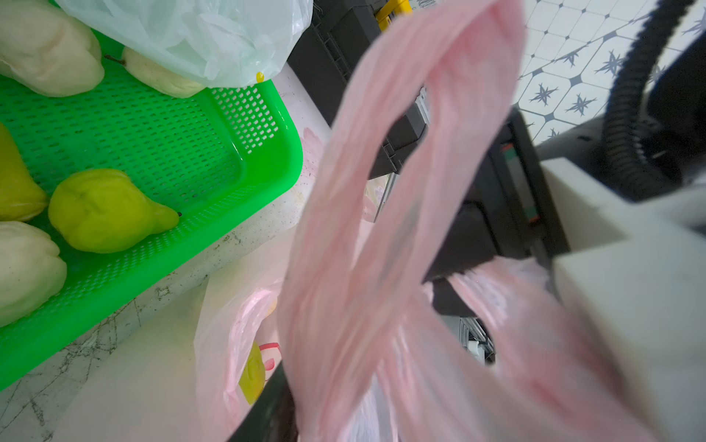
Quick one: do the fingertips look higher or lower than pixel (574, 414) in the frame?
higher
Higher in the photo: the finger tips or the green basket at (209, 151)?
the green basket at (209, 151)
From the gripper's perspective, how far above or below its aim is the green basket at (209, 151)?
up by 7 mm
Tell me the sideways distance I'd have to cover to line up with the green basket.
left by 190 mm
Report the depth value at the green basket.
roughly 341 mm
